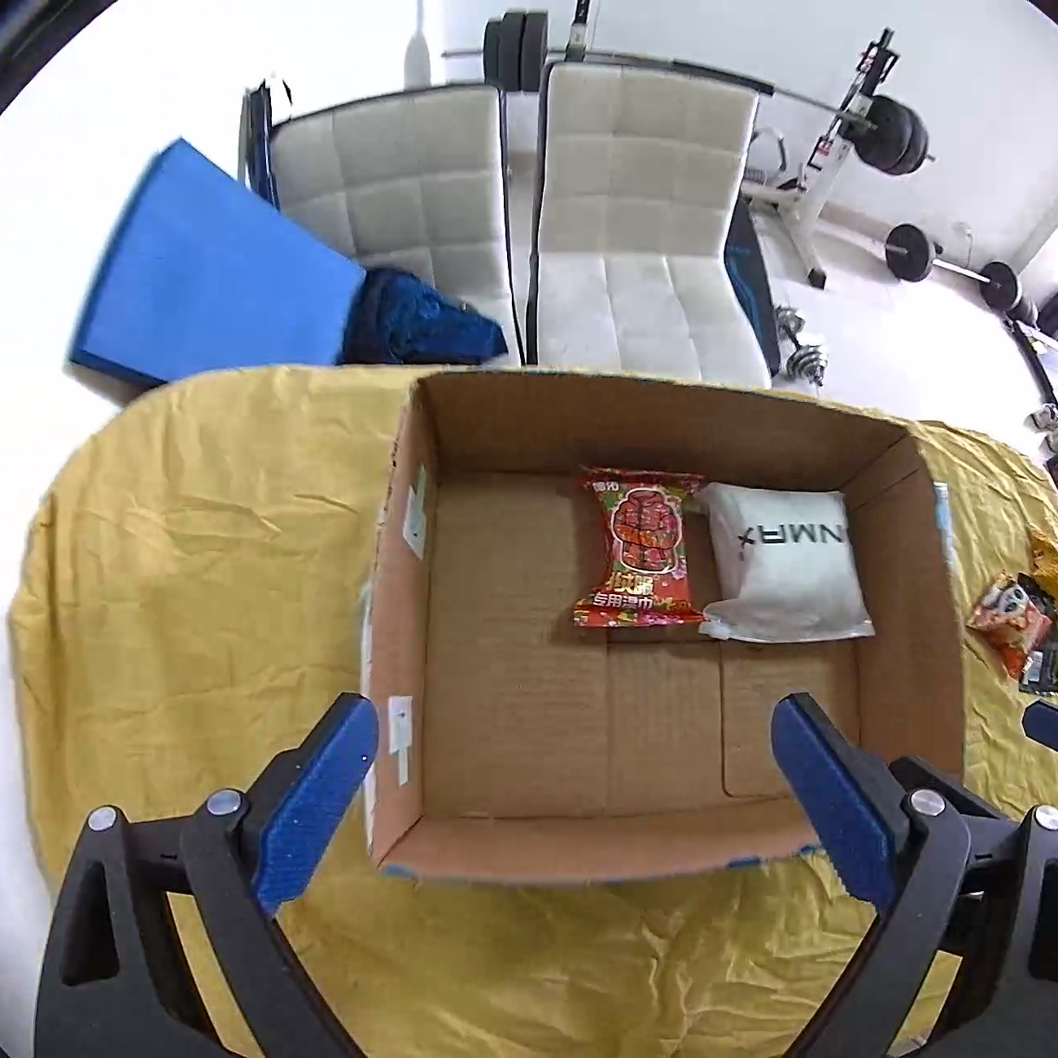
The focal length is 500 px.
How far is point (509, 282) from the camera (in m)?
0.797
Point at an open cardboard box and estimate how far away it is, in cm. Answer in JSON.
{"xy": [911, 586], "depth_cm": 28.1}
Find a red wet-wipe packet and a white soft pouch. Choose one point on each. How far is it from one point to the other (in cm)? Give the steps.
Red wet-wipe packet: pixel (637, 549), depth ≈ 30.3 cm
White soft pouch: pixel (788, 561), depth ≈ 28.6 cm
Difference in the image plane ≈ 9.3 cm
Depth difference = 30.3 − 28.6 = 1.7 cm
Total distance = √(difference in the image plane² + depth difference²) = √(9.3² + 1.7²) = 9.5 cm
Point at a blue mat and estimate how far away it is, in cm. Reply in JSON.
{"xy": [203, 268], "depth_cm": 38.4}
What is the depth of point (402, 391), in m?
0.373
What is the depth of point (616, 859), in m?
0.207
